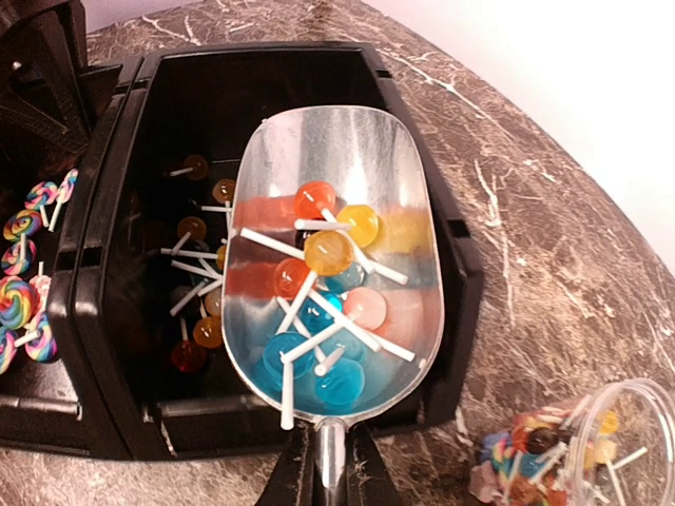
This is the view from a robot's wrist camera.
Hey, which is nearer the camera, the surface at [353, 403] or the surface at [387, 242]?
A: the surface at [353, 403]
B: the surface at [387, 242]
A
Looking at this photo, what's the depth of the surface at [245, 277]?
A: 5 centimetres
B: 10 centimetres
B
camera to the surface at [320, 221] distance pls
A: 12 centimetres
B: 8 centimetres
A
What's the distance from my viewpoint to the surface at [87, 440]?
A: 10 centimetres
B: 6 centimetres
A
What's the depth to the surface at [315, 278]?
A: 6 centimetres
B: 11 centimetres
B
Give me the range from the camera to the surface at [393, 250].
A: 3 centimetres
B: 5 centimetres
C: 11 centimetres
C
